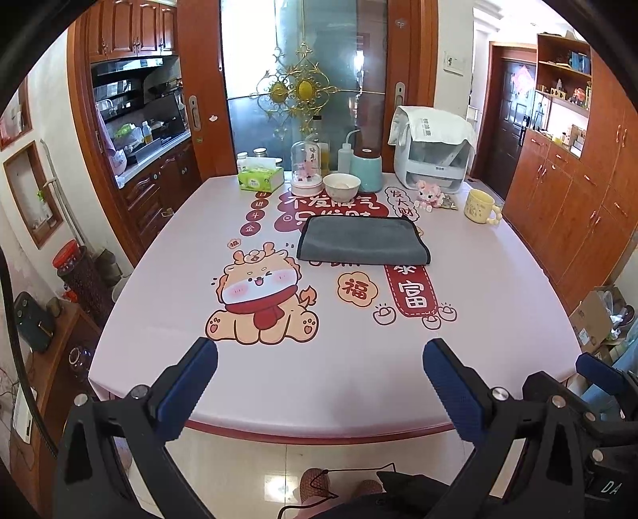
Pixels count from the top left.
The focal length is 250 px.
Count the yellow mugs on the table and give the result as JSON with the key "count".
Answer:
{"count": 1}
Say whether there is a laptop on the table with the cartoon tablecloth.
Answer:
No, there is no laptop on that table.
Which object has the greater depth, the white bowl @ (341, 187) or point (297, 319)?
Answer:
The white bowl @ (341, 187).
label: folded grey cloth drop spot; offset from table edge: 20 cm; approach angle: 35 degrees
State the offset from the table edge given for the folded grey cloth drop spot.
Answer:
The given offset from the table edge is 20 cm.
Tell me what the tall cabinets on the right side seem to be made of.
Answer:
They seem to be made of reddish-brown wood.
